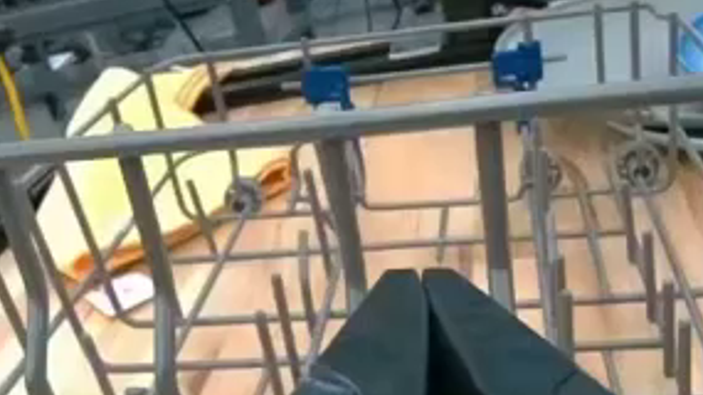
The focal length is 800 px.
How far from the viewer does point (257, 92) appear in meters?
0.82

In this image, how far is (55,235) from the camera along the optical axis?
0.61 m

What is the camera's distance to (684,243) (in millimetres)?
399

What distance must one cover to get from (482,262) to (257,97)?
43.9 centimetres

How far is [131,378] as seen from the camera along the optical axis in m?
0.42

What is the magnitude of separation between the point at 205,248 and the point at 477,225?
0.18 meters

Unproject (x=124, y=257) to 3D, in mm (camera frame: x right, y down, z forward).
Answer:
(-152, 40, 537)

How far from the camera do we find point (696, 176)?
0.45 metres

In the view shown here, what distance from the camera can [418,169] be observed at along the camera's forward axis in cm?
55.0

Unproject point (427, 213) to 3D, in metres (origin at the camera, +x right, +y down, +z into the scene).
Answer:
(0.047, 0.010, 0.493)

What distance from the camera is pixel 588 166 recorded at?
0.49 meters

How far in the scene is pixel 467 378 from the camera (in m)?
0.08

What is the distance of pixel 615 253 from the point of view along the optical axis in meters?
0.40

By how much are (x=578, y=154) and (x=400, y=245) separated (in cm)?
14.5

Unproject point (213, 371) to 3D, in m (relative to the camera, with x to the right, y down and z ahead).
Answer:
(-0.069, 0.087, 0.406)
